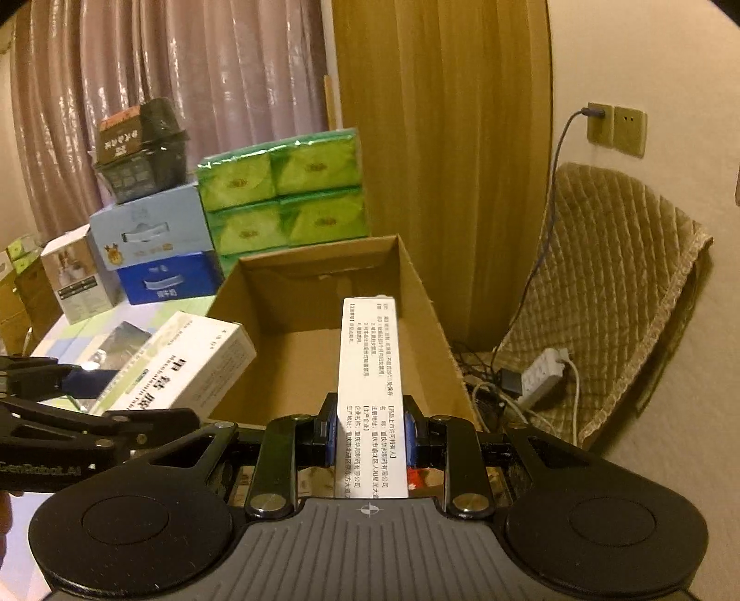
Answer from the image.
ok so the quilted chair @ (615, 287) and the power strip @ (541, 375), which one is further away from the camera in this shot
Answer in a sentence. Of the quilted chair @ (615, 287) and the power strip @ (541, 375), the one with the larger depth is the power strip.
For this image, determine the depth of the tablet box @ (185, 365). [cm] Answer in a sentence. The distance from the camera to the tablet box @ (185, 365) is 17.0 cm.
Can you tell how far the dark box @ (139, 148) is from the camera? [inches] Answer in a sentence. The range from the camera to the dark box @ (139, 148) is 17.1 in.
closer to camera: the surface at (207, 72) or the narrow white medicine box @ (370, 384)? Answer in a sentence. Between the surface at (207, 72) and the narrow white medicine box @ (370, 384), the lens is nearest to the narrow white medicine box @ (370, 384).
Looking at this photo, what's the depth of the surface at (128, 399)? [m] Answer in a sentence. The distance from the camera to the surface at (128, 399) is 0.154 m.
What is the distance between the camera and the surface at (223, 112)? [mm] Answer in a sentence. The surface at (223, 112) appears at a camera distance of 1220 mm.
